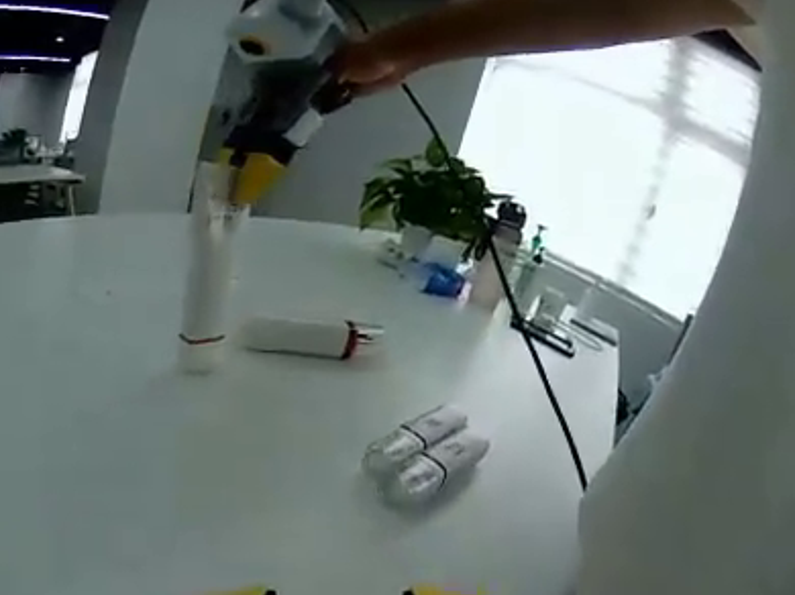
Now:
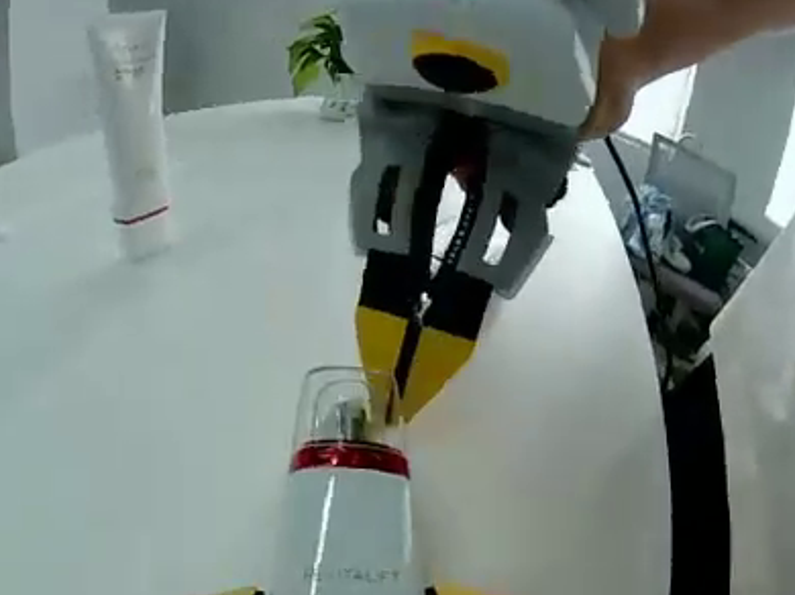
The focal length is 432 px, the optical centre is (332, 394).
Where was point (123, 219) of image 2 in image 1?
[186, 337]
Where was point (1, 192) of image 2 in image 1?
[83, 244]
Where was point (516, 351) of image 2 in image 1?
[467, 521]
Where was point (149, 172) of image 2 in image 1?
[218, 304]
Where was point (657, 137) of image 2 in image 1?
[690, 317]
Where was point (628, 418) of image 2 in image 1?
[548, 589]
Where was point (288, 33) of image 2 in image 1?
[372, 160]
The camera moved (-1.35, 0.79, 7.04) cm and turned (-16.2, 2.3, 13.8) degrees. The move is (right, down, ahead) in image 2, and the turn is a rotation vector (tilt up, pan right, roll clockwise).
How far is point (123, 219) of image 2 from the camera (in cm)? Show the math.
Match in image 1: (186, 337)
Lens distortion: too large to triangulate
Depth by eye ≈ 25.7 cm
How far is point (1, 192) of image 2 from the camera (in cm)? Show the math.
Match in image 1: (83, 244)
Lens distortion: too large to triangulate
Depth by eye ≈ 46.3 cm
